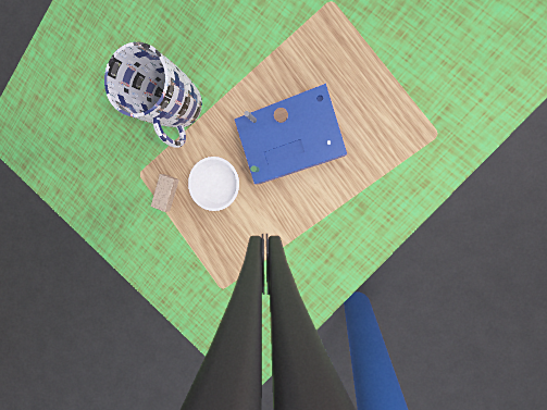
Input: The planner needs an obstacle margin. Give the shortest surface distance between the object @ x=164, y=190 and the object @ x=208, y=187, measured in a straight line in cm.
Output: Approximately 3 centimeters.
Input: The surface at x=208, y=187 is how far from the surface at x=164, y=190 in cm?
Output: Approximately 7 centimeters.
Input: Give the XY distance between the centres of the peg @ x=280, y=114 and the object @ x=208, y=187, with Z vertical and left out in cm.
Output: Approximately 15 centimeters.
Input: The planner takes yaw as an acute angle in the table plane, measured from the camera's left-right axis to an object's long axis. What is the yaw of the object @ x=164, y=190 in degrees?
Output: Approximately 71 deg.
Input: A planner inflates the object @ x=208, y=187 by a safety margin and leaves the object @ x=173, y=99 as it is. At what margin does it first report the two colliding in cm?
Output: Approximately 3 centimeters.
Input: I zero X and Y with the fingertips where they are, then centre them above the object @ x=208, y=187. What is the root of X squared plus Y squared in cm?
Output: Approximately 16 centimeters.
